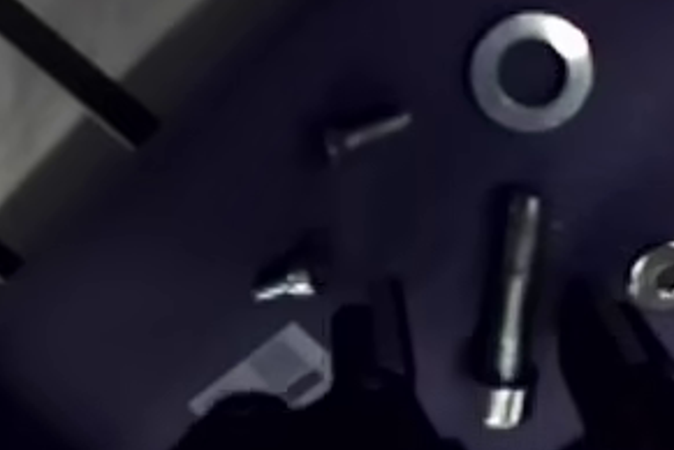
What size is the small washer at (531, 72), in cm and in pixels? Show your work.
Physical size ≈ 2.3 cm
Endpoints: (531, 12), (531, 131)
Size in the image = 131 - 12 = 119 px
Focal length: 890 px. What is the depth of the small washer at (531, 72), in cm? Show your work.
Distance from the camera = focal length × physical size / size in the image = 890 × 2.3 / 119 = 17.2 cm
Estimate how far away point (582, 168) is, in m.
0.173
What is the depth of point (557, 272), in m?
0.183
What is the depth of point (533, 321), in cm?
18.0
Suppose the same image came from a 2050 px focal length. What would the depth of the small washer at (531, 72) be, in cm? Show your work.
Distance from the camera = focal length × physical size / size in the image = 2050 × 2.3 / 119 = 39.6 cm
